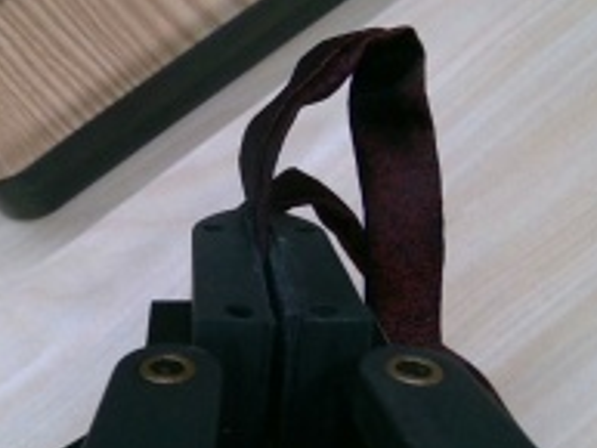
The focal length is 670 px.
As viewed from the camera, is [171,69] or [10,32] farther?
[10,32]

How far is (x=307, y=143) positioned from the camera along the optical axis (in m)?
0.247

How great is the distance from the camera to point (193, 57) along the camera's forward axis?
0.757 ft

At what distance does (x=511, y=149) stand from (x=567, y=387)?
0.082 m

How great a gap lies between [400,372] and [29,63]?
224 millimetres

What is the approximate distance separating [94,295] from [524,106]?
164 mm

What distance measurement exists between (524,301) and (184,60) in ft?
0.446

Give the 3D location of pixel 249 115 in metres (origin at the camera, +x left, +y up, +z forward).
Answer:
(0.019, 0.040, 0.253)

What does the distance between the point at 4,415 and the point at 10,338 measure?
1.04 inches

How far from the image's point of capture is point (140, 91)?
22.4 centimetres

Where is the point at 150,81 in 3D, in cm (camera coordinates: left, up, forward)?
(5.0, 4.8, 22.4)

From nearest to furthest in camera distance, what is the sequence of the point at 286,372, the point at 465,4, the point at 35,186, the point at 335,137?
1. the point at 286,372
2. the point at 35,186
3. the point at 335,137
4. the point at 465,4

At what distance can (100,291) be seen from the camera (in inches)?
8.87

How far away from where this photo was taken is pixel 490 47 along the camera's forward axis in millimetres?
262

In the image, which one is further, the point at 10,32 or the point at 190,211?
the point at 10,32

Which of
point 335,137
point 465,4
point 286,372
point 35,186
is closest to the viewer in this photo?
point 286,372

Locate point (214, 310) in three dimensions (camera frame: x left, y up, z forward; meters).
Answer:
(0.011, -0.011, 0.086)

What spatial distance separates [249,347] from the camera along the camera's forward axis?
0.084 meters

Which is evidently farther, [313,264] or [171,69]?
[171,69]

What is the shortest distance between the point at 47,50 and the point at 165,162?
0.067 m

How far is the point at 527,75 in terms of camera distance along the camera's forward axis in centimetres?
25.6

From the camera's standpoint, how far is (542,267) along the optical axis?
22.6 cm

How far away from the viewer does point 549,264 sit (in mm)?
227
